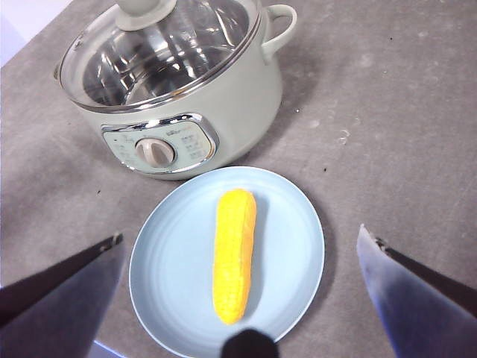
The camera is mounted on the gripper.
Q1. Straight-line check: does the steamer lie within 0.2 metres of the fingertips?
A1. nope

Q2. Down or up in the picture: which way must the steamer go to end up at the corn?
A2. down

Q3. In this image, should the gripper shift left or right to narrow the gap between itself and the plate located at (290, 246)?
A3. right

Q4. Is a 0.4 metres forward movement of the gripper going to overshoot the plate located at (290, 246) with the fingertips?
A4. yep

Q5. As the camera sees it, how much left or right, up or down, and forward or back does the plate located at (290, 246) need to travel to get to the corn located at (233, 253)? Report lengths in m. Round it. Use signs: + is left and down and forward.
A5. 0.06, 0.00, -0.02

